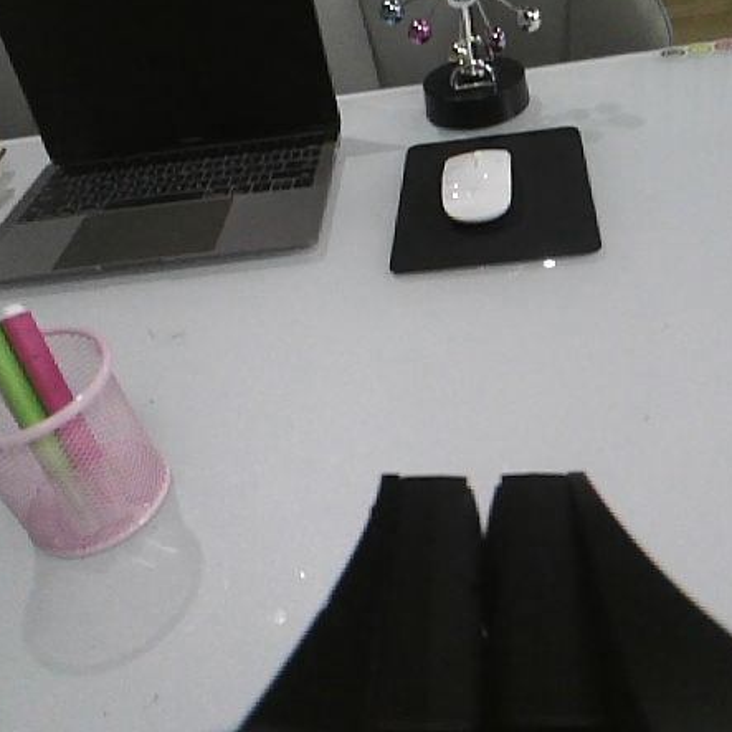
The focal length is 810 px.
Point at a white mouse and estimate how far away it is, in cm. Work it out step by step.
Location: (478, 177)
Endpoints: (442, 185), (511, 185)
Apparent size = 511 - 442 = 69 px
Physical size ~ 5.8 cm
Depth = focal length * physical size / apparent size = 810 * 5.8 / 69 = 68.1 cm
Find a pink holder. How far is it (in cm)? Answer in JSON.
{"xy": [81, 476], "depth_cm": 42.6}
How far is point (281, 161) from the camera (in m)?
0.771
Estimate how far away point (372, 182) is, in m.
0.734
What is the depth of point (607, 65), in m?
0.858
